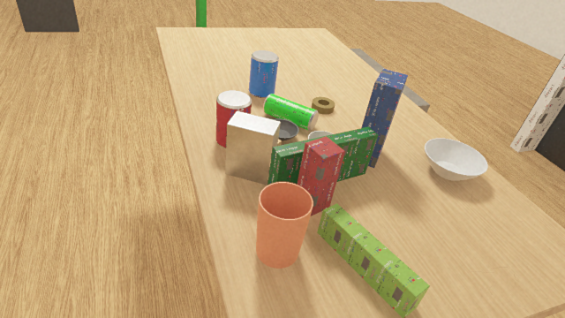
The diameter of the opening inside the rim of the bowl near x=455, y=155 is 13 centimetres.
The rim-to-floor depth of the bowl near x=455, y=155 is 4 centimetres.
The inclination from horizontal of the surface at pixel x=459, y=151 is 54°.
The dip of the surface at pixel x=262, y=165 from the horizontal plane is 90°.
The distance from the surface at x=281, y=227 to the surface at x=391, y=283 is 18 centimetres.
